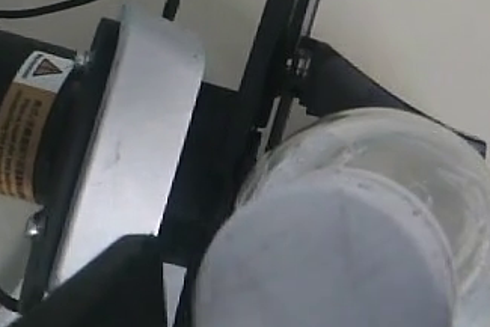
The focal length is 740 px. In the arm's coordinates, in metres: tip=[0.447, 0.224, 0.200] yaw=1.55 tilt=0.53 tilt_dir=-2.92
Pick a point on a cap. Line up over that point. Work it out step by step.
Cap: pixel (326, 309)
Where the gripper would land: (363, 289)
Error right in the image ≈ -0.004 m
Error up in the image ≈ -0.001 m
Image right, in the arm's axes = (cos(yaw), sin(yaw)) = (cos(1.55), sin(1.55)) = (0.021, 1.000)
Image up, in the arm's axes = (-sin(yaw), cos(yaw)) = (-1.000, 0.021)
Move = error right × image right + error up × image up = -0.004 × (0.021, 1.000) + (-0.001) × (-1.000, 0.021) = (0.001, -0.004) m
New position = tip + move = (0.447, 0.224) + (0.001, -0.004) = (0.448, 0.220) m
Distance to move = √(0.001² + (-0.004)²) = 0.004 m
Lined up to begin with (within 0.02 m)? 0.004 < 0.02, so yes
